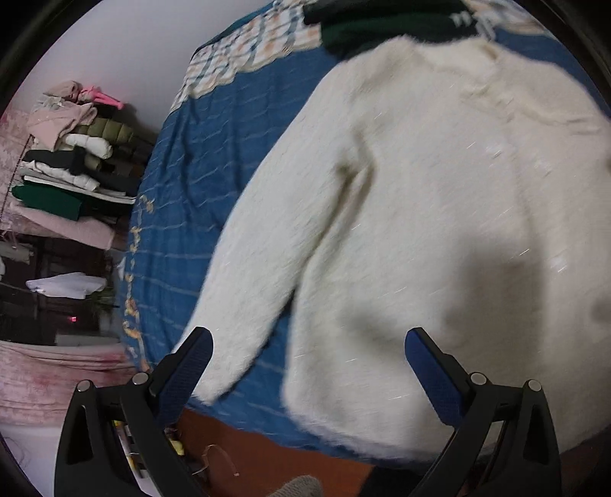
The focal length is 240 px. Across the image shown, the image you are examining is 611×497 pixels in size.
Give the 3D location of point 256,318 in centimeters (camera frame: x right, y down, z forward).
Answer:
(-5.7, 6.9, 24.1)

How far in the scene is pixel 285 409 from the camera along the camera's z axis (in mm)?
221

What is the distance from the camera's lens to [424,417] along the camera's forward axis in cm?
14.1

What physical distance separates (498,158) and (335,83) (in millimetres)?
225

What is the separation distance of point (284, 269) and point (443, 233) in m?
0.16

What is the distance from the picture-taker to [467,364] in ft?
0.47

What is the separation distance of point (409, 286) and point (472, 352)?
84 millimetres

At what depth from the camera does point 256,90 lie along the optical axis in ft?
1.26

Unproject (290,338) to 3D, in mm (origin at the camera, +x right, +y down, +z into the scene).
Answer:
(-20, 88, 232)

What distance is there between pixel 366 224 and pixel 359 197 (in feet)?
0.09

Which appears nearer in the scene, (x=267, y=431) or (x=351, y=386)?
(x=351, y=386)

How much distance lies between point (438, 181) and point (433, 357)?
0.586 ft

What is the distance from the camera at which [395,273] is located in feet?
0.64

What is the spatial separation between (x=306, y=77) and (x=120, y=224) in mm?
1530

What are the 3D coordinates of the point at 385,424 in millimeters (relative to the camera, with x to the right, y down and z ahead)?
(66, 147, 153)

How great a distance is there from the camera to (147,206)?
503mm

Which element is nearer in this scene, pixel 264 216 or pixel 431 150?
pixel 431 150

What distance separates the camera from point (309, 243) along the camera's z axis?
22.3 cm

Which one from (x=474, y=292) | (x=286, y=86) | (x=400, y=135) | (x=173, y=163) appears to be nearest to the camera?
(x=474, y=292)

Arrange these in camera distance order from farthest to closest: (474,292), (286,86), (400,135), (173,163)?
(173,163) → (286,86) → (400,135) → (474,292)

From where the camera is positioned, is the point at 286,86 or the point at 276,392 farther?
the point at 286,86

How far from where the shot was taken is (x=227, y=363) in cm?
25.2

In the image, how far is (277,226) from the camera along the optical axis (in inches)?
9.71
